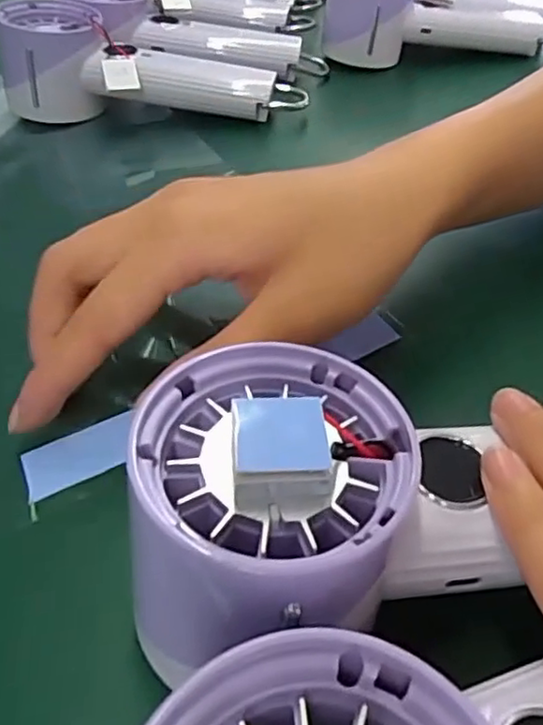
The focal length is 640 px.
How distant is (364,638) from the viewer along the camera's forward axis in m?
0.117

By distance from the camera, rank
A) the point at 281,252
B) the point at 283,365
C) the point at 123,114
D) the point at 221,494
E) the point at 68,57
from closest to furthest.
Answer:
the point at 221,494 → the point at 283,365 → the point at 281,252 → the point at 68,57 → the point at 123,114

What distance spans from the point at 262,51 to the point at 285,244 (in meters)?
0.304

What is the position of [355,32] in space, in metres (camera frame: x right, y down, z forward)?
(0.061, -0.241, 0.435)

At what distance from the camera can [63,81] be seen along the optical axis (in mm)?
388

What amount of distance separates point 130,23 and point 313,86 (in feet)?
0.438

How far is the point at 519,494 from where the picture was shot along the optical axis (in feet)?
0.483

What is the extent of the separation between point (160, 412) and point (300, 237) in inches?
2.86

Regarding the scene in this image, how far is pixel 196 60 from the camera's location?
39.9 cm

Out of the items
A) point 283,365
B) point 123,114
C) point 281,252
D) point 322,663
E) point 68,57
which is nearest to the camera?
point 322,663

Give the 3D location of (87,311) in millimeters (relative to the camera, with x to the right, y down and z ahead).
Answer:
(-57, -17, 204)

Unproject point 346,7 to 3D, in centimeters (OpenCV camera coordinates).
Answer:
(5.3, -25.4, 42.4)

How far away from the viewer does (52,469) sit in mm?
221

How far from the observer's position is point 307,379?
0.551ft

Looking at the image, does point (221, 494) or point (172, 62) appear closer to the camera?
point (221, 494)

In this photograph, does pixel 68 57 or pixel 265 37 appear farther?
pixel 265 37

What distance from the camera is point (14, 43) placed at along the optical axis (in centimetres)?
37.0

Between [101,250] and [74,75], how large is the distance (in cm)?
22.9

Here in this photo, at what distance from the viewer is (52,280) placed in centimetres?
22.2

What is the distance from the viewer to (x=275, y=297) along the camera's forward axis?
0.193 m

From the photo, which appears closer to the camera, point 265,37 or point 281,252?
point 281,252

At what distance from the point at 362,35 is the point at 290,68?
2.34 inches
